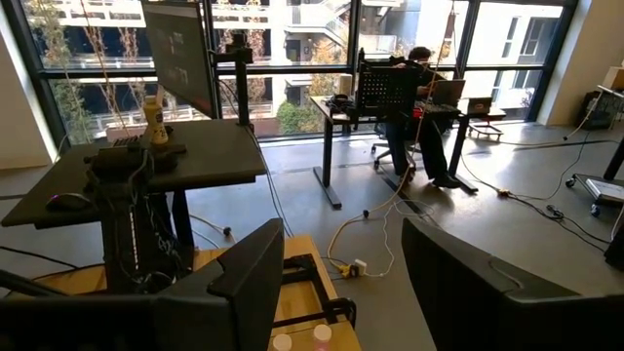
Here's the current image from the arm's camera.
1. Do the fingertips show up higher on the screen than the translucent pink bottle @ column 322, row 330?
Yes.
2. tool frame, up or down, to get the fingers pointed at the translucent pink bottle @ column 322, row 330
Down.
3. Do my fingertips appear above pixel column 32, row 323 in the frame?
Yes.
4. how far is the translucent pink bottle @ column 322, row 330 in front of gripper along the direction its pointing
26.6cm.
